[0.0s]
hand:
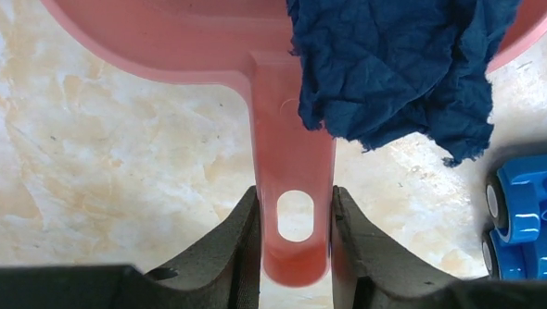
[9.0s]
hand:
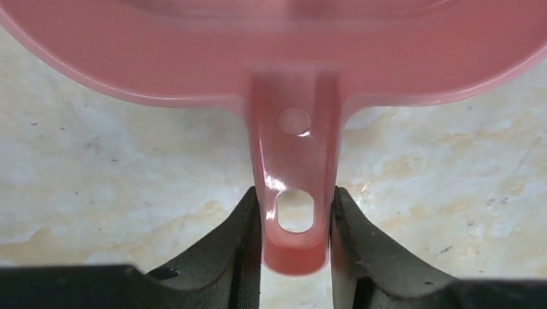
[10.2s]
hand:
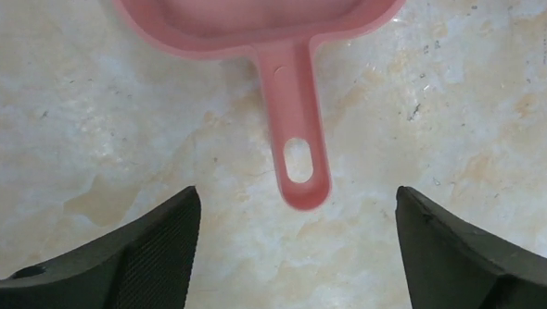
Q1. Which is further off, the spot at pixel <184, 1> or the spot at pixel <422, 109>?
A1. Given the spot at pixel <184, 1> and the spot at pixel <422, 109>, the farther one from the lens is the spot at pixel <422, 109>.

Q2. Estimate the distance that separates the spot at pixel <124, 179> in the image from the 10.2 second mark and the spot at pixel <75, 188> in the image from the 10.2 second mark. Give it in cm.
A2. Between the spot at pixel <124, 179> in the image from the 10.2 second mark and the spot at pixel <75, 188> in the image from the 10.2 second mark, the distance is 2.7 cm.

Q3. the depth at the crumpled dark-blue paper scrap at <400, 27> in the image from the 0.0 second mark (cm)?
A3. The crumpled dark-blue paper scrap at <400, 27> in the image from the 0.0 second mark has a depth from the camera of 9.0 cm.

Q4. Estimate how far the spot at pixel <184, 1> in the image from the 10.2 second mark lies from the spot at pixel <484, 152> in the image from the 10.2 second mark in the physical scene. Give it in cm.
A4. Going straight from the spot at pixel <484, 152> in the image from the 10.2 second mark to the spot at pixel <184, 1> in the image from the 10.2 second mark covers 20.0 cm.

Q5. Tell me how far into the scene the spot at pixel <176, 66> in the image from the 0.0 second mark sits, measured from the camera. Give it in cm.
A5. In camera coordinates, the spot at pixel <176, 66> in the image from the 0.0 second mark has a depth of 11.1 cm.

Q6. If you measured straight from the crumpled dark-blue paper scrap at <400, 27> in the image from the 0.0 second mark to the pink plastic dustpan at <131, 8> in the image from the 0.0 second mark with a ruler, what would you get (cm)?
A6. Measured point to point, the crumpled dark-blue paper scrap at <400, 27> in the image from the 0.0 second mark and the pink plastic dustpan at <131, 8> in the image from the 0.0 second mark are 8.0 cm apart.

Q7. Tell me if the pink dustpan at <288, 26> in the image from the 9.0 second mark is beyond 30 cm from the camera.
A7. No.

